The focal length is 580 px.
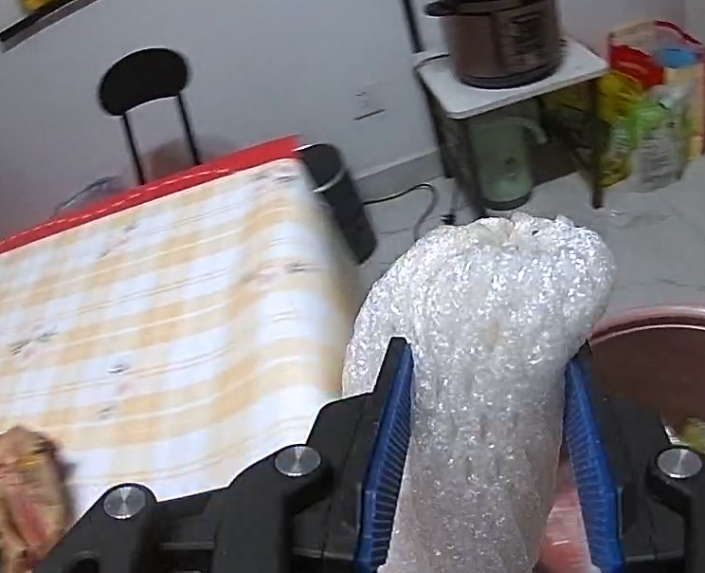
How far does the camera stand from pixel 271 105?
1.53 meters

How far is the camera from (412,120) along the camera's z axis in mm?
1635

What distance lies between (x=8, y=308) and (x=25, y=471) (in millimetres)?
350

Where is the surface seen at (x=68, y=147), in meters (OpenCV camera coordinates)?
(-0.822, -0.351, 1.484)

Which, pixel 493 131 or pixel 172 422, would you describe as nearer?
pixel 172 422

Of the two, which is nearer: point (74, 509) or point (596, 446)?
point (596, 446)

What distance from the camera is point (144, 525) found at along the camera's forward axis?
0.07 metres

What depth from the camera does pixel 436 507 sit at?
0.12 metres

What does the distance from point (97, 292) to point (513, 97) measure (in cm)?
93.5

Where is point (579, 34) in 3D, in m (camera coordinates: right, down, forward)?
(0.643, -0.729, 1.488)

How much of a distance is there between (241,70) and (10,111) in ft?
2.25

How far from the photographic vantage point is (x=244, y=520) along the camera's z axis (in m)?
0.07

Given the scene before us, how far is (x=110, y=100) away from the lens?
46.08 inches

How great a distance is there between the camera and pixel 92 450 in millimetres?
447

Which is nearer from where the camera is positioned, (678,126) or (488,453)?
(488,453)

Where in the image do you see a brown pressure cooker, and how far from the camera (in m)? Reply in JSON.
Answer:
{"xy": [499, 17], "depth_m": 1.052}

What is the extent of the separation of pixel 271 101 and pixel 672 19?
124.6 centimetres

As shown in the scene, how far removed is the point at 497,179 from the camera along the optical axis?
149.4 centimetres
